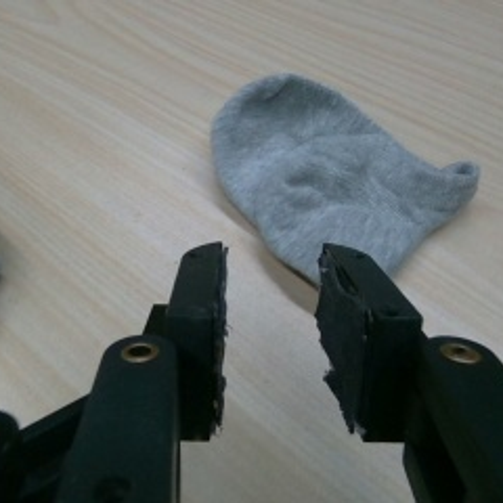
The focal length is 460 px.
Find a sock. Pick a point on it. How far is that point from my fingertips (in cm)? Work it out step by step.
Where the fingertips would meet: at (267, 277), depth ≈ 11.2 cm
Sock: at (325, 183), depth ≈ 17.6 cm
Ahead = object depth - fingertip depth = 17.6 - 11.2 = 6.4 cm
Right of the fingertips ≈ 2.7 cm
Down from the fingertips ≈ -3.3 cm
Straight-line distance = sqrt(ahead^2 + right^2 + down^2) = sqrt(6.4^2 + 2.7^2 + (-3.3)^2) = 7.7 cm
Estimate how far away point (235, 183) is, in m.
0.182
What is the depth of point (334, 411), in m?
0.142
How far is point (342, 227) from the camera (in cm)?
16.4
